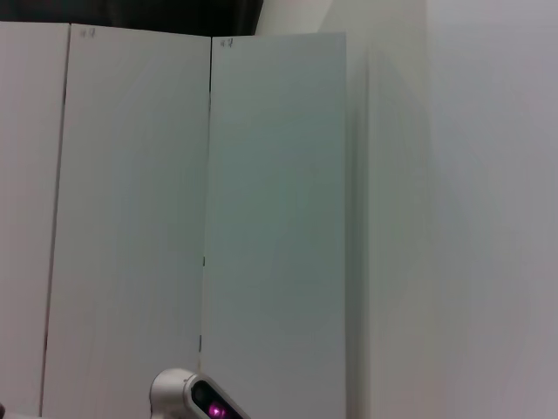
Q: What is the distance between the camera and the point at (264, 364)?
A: 131.6 centimeters.
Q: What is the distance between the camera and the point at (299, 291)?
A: 133.8 centimeters.
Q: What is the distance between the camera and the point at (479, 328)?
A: 75.9 centimeters.
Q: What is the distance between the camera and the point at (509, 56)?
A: 70.8 centimeters.
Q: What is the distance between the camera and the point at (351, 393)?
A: 131.4 centimeters.
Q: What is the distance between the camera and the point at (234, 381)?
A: 131.2 centimeters.
